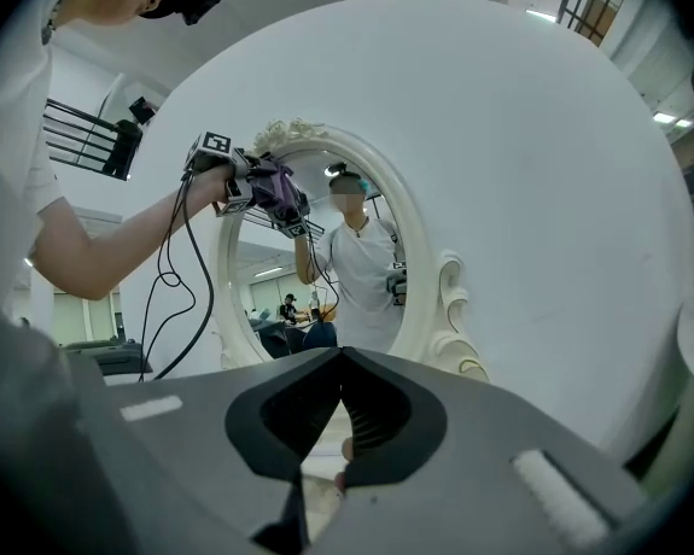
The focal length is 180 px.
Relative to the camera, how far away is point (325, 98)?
0.334 meters

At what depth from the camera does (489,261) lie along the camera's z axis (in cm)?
25.7

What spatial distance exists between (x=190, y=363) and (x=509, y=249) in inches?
35.57

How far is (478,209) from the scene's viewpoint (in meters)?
0.258

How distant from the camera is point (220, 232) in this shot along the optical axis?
1.391 ft

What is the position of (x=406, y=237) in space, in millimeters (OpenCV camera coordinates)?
(97, -65, 286)

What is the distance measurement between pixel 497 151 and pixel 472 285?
0.856 feet

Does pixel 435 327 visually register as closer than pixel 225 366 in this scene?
Yes

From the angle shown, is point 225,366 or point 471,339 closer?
point 471,339

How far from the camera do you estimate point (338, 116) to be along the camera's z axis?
1.055 feet

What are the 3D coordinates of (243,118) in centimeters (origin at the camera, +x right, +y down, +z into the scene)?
(-34.0, -51.0, 42.0)

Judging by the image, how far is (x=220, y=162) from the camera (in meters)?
0.256

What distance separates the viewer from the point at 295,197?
1.320 feet

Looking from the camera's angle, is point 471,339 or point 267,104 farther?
point 267,104

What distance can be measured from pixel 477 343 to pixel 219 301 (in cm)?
58.4

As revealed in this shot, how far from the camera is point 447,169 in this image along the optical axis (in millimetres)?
269

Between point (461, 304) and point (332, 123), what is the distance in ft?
1.447

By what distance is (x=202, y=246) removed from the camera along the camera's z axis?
0.452 meters

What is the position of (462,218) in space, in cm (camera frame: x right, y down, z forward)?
(19.4, -9.5, 26.6)

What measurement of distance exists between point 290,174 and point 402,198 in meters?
0.290

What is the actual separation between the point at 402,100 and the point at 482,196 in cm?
27.0
